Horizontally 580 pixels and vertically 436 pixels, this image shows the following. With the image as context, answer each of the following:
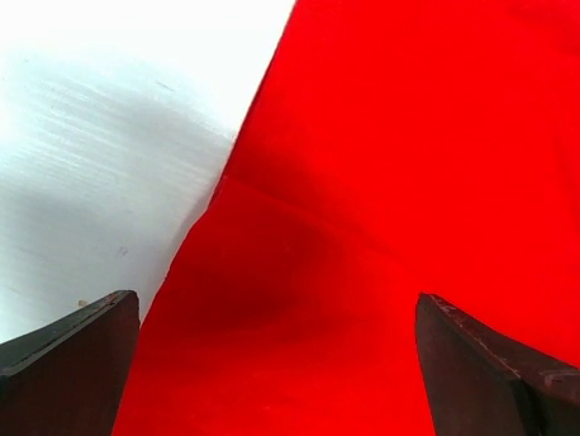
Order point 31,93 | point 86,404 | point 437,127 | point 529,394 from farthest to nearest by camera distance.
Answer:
point 437,127 → point 31,93 → point 86,404 → point 529,394

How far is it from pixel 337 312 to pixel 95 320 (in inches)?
5.02

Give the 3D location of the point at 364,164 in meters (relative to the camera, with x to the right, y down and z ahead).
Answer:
(0.030, -0.021, 0.202)

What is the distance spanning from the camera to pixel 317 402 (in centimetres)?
24.2

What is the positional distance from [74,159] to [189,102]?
0.156 ft

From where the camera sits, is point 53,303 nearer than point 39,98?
No

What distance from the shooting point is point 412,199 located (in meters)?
0.210

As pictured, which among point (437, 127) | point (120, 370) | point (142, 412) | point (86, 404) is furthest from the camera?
point (142, 412)

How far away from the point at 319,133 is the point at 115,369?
0.371ft

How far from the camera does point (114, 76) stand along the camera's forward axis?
0.177m

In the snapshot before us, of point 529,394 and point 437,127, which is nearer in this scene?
point 529,394

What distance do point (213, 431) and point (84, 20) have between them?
7.35 inches

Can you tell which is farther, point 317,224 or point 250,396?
point 250,396

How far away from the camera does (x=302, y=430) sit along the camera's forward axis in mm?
247

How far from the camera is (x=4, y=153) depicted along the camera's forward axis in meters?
0.180

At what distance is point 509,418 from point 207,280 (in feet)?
0.486

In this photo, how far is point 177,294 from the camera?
8.29 inches

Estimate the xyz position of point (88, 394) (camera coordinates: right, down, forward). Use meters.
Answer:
(-0.047, 0.041, 0.114)

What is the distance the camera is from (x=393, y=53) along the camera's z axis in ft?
0.617

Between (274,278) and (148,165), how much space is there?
0.070 metres

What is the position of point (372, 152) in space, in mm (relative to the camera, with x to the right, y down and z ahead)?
(33, -26, 201)

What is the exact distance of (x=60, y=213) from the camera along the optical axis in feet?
0.626

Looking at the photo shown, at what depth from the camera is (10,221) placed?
189 mm
